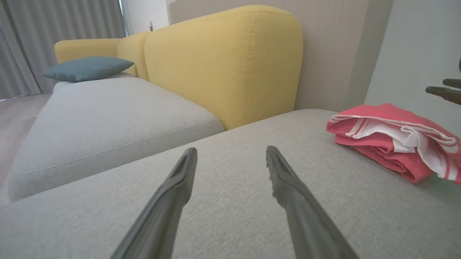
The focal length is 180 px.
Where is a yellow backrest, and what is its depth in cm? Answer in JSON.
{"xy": [224, 56], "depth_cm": 56.9}
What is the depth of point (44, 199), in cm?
22.6
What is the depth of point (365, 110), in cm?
30.5
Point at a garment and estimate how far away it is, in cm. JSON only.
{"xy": [394, 136], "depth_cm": 24.5}
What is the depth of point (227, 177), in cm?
24.8
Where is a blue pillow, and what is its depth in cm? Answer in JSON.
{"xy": [88, 68], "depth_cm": 119.7}
